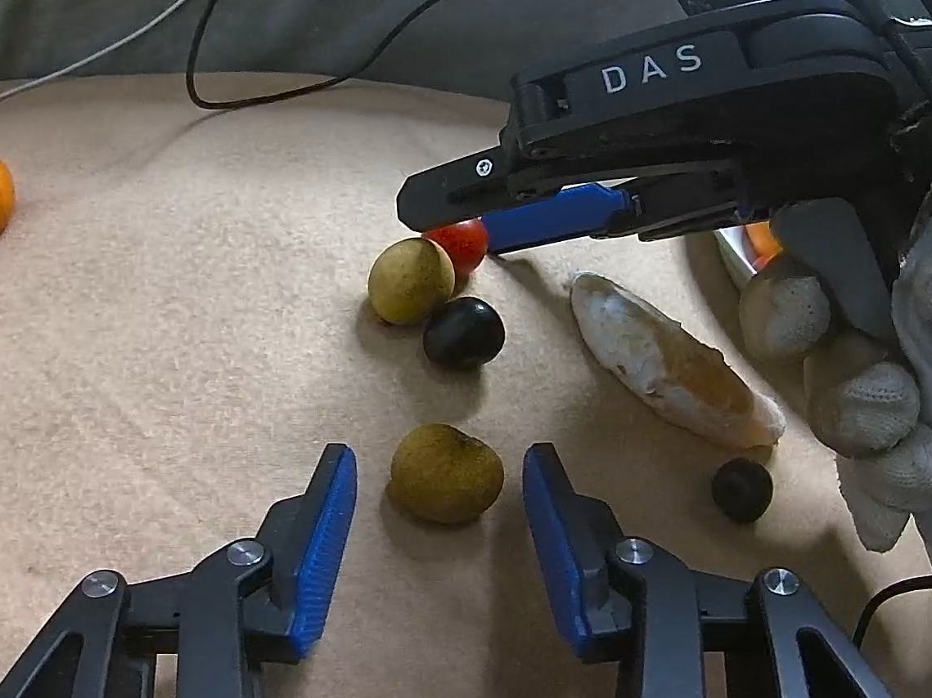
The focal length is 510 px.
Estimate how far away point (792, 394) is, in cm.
19.9
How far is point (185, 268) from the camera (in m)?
0.154
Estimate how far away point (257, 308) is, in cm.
15.2
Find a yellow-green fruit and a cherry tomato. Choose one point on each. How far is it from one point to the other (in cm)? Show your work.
Yellow-green fruit: pixel (447, 476), depth ≈ 11.6 cm
Cherry tomato: pixel (461, 239), depth ≈ 17.3 cm
Offset across the image ≈ 6.6 cm
Depth offset = 17.3 - 11.6 = 5.7 cm
Distance = sqrt(offset across the image^2 + depth offset^2) = sqrt(6.6^2 + 5.7^2) = 8.7 cm
